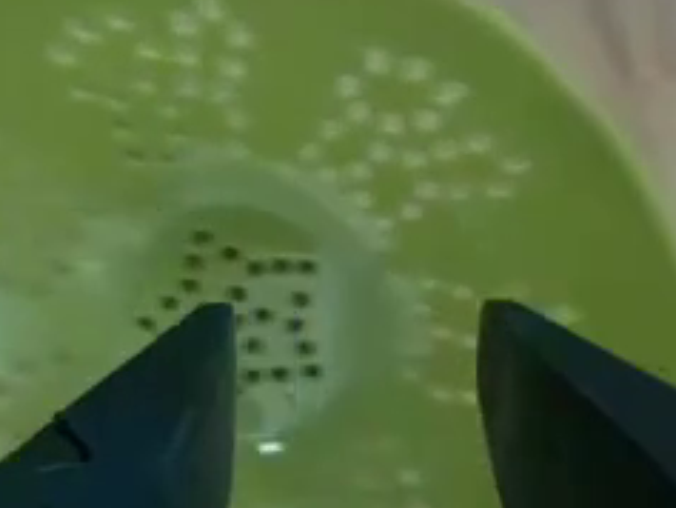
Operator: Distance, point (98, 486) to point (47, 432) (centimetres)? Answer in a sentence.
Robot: They're about 1.0 cm apart.
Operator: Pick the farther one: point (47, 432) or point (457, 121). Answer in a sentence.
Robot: I think point (457, 121).
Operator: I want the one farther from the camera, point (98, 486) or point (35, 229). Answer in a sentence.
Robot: That's point (35, 229).
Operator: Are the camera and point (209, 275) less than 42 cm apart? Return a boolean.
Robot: true
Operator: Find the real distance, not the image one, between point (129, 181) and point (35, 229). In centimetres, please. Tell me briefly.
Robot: approx 2.1 cm
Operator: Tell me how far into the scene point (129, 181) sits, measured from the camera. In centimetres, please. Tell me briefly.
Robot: 18.0 cm from the camera.
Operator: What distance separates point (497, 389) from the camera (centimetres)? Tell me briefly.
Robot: Somewhere near 10.0 cm.
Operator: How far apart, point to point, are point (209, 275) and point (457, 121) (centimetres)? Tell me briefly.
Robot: Roughly 6.4 cm in a straight line.
